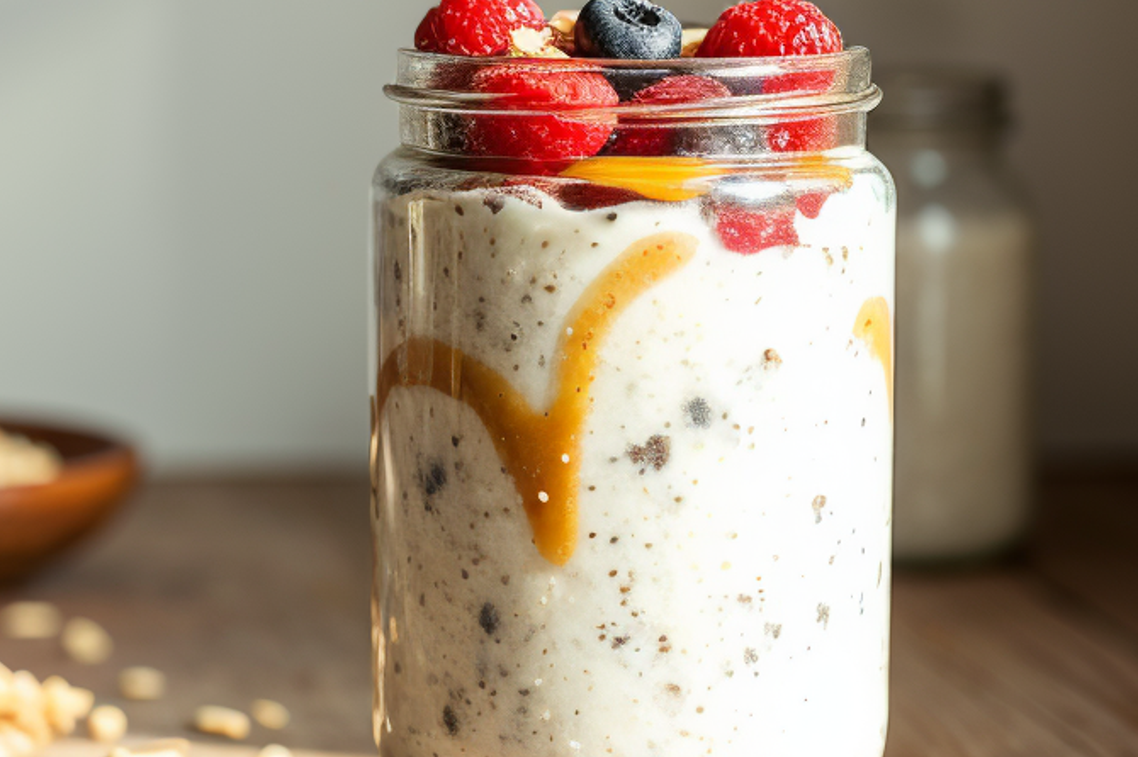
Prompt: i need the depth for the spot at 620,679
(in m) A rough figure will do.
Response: 0.50 meters from the camera.

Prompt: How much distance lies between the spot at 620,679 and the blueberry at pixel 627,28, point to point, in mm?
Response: They're about 103 millimeters apart.

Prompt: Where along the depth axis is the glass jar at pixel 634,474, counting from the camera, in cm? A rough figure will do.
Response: Depth: 50 centimeters.

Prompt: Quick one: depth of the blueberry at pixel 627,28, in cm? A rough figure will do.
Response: I'd estimate 50 centimeters.

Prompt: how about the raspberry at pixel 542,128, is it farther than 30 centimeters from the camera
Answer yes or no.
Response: Yes.

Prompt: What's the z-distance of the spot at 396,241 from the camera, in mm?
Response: 520 millimeters.

